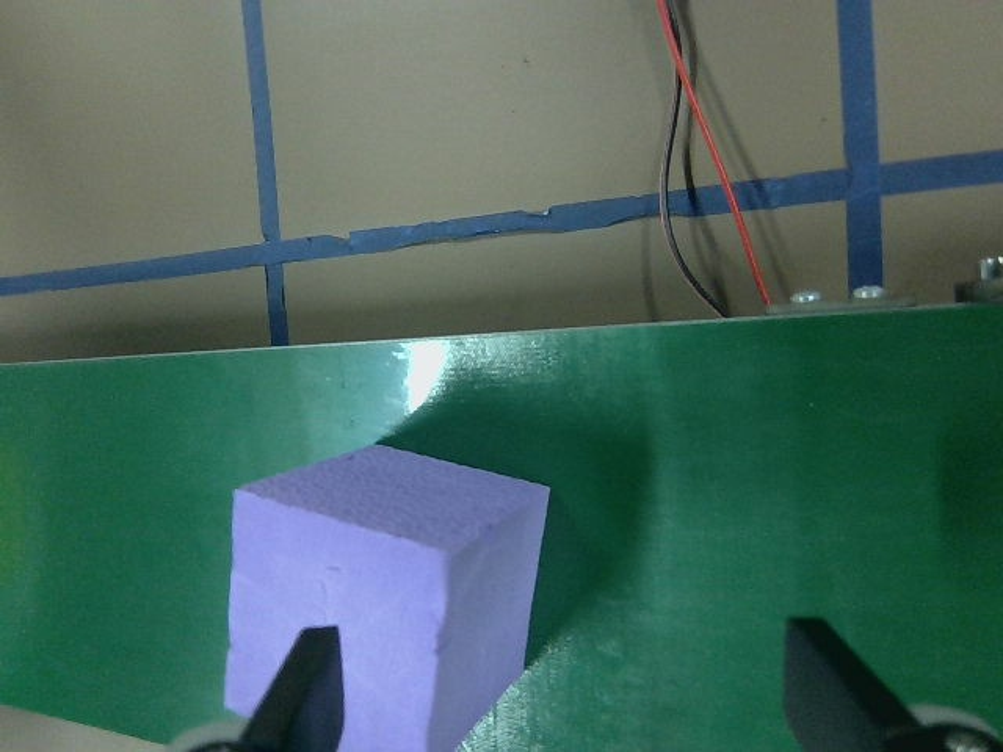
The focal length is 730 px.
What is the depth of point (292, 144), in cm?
31.4
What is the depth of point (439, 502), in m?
0.192
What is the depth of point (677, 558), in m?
0.197
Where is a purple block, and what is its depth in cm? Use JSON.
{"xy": [405, 549], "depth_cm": 16.8}
